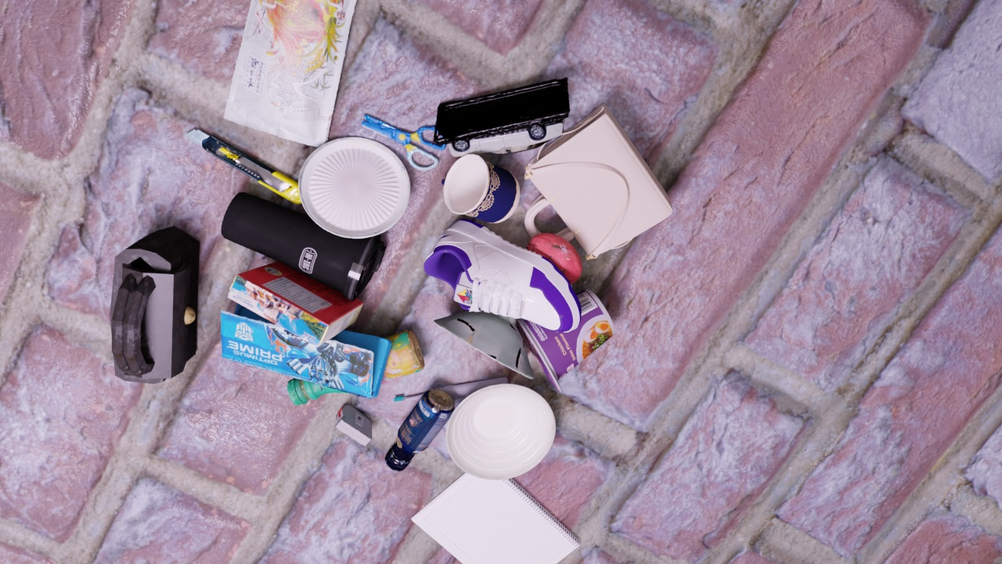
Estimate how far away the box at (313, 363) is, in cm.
105.1
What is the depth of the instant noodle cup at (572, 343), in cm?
109.9
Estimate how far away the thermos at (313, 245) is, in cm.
104.1
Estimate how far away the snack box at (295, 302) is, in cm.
102.4
